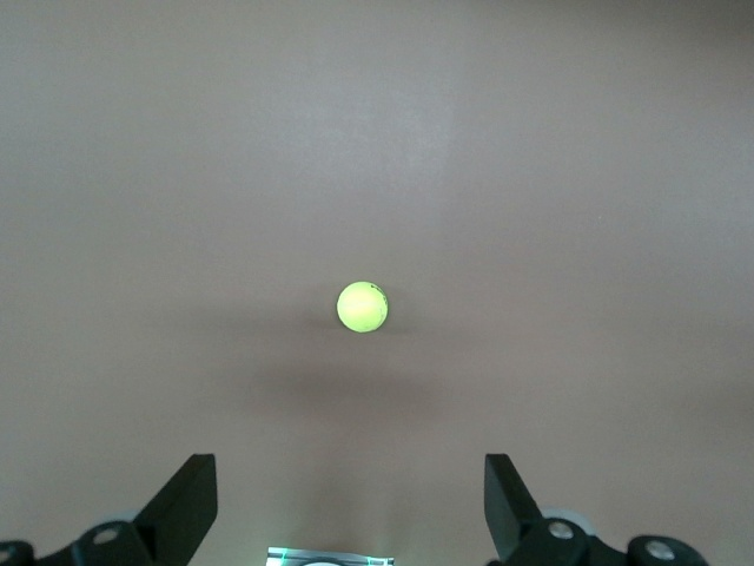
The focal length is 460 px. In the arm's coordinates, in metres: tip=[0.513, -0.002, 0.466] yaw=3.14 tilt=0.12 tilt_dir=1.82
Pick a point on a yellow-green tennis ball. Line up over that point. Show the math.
Yellow-green tennis ball: pixel (362, 301)
Spot straight below the gripper: (362, 265)
Gap right in the image ≈ -0.001 m
Gap up in the image ≈ -0.039 m
Image right, in the arm's axes = (cos(yaw), sin(yaw)) = (cos(3.14), sin(3.14)) = (-1.000, 0.002)
Image up, in the arm's axes = (-sin(yaw), cos(yaw)) = (-0.002, -1.000)
Move = gap right × image right + gap up × image up = -0.001 × (-1.000, 0.002) + (-0.039) × (-0.002, -1.000) = (0.001, 0.039) m
Target = tip + move = (0.513, -0.002) + (0.001, 0.039) = (0.514, 0.037) m
Length of the move = √(0.001² + 0.039²) = 0.039 m
Lined up already (within 0.02 m)? 0.039 ≥ 0.02, so no
